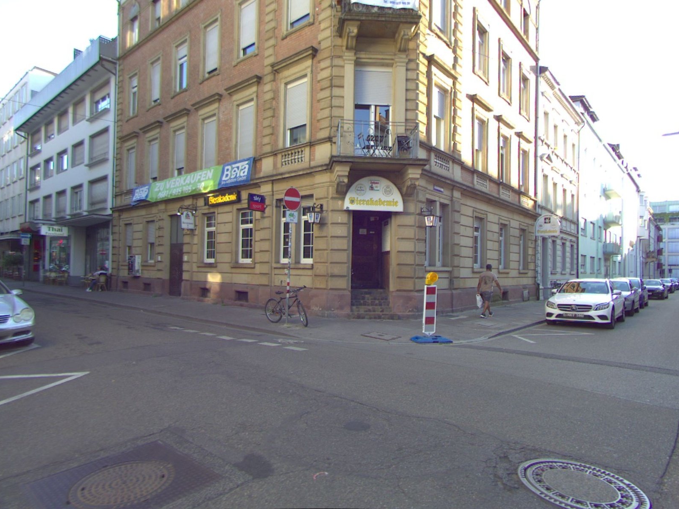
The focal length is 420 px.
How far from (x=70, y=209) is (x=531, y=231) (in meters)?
29.1

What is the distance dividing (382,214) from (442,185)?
2.52 metres

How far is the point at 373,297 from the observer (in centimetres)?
1329

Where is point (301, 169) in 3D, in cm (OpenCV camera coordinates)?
(-119, -258, 1313)

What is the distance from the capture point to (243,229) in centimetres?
1633

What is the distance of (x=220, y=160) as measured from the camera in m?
16.5

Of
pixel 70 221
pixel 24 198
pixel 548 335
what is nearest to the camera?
pixel 548 335

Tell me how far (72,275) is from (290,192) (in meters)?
23.4

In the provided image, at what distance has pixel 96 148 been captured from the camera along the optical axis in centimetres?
2516

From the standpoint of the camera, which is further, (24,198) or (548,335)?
(24,198)

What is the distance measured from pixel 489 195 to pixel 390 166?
6874 millimetres

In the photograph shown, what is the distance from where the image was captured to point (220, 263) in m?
16.3

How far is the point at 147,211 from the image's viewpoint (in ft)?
66.9

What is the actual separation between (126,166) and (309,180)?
14.4m

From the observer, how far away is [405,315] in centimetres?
1271

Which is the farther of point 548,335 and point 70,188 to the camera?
point 70,188

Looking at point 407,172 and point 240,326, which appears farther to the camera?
point 407,172

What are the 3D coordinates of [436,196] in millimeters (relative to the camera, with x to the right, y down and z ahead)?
(3326, -1923, 14442)

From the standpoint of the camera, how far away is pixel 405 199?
12921 mm

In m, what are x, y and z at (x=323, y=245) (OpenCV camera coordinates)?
(-0.50, -0.26, 12.69)

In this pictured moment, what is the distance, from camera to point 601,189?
4055 centimetres

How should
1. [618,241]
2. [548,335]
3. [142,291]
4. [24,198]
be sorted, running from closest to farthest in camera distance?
1. [548,335]
2. [142,291]
3. [24,198]
4. [618,241]

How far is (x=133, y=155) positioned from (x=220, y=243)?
362 inches
